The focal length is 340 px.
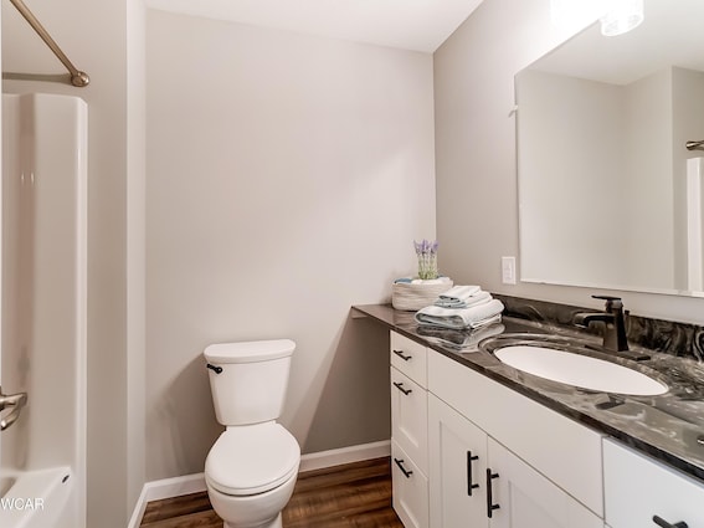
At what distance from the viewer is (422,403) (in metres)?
1.28

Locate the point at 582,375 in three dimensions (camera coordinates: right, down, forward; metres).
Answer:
(0.72, 0.35, 1.07)

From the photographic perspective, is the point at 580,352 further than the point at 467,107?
No

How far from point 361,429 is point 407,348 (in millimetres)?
925

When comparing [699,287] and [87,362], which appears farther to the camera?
[87,362]

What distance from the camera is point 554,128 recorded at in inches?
55.1

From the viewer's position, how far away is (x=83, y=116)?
4.41ft

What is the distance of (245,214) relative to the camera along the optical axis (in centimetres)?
182

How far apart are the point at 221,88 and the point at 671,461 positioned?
2.10m

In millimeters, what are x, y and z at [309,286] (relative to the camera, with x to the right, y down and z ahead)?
(-238, 125, 1918)

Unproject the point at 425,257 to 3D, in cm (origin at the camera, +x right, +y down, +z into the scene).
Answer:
(41, -3, 192)

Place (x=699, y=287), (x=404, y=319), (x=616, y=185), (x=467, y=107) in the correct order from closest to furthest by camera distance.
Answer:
(x=699, y=287)
(x=616, y=185)
(x=404, y=319)
(x=467, y=107)

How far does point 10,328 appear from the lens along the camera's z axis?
1.26 meters

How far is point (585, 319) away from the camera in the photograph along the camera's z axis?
1.08 m

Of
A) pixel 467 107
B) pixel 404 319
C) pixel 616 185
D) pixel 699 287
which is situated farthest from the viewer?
pixel 467 107

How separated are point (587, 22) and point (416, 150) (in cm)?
102

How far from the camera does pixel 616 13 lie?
3.70ft

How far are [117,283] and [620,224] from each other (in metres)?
1.89

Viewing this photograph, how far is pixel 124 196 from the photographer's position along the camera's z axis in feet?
4.60

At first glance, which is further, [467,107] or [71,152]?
[467,107]

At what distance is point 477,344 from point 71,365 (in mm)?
1484

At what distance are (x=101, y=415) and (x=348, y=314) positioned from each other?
1.21 m

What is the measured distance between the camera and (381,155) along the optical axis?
205 centimetres
